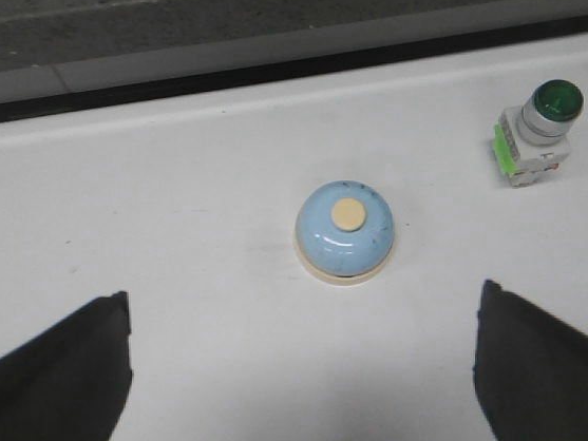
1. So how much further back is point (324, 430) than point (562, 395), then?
About 209 mm
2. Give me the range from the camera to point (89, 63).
About 333 mm
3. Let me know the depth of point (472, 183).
About 341 mm
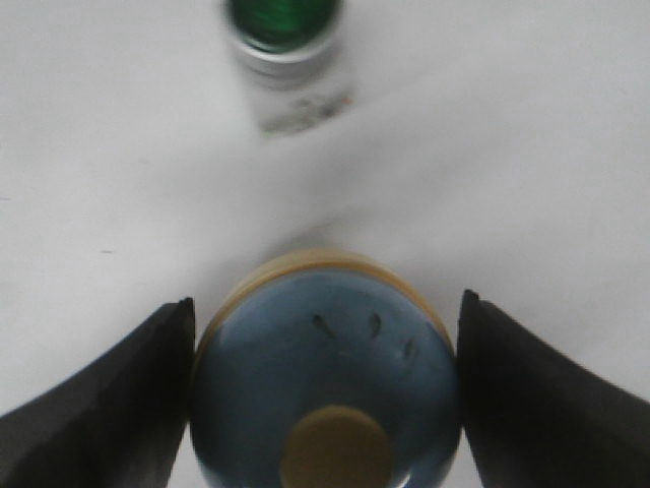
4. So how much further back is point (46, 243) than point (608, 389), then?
About 98 mm
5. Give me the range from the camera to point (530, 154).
About 189 mm
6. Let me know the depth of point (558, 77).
About 191 mm
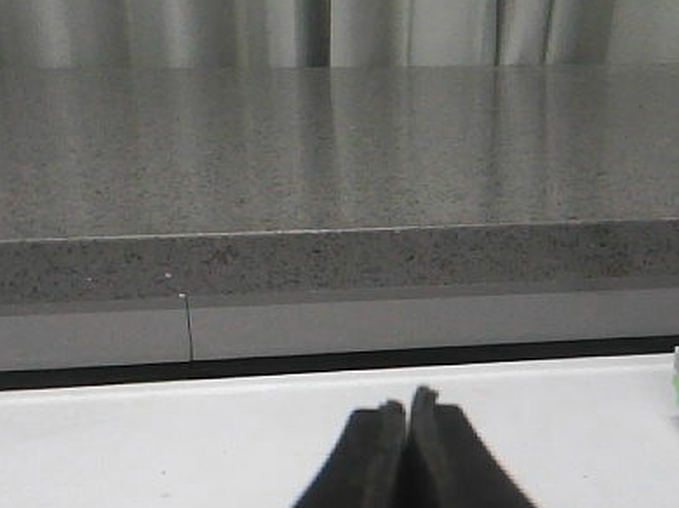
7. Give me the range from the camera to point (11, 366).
About 536 mm
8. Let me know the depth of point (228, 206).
About 549 mm
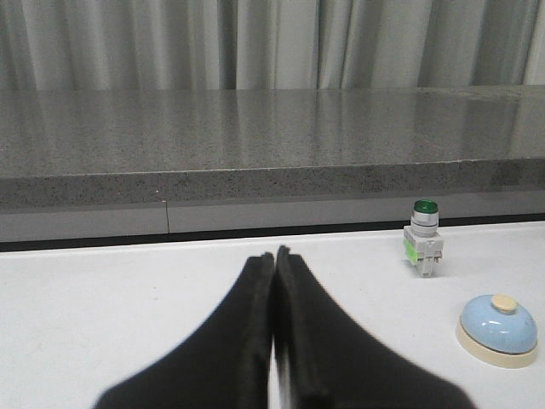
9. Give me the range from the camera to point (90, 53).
About 1023 mm
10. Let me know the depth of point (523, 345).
About 339 mm
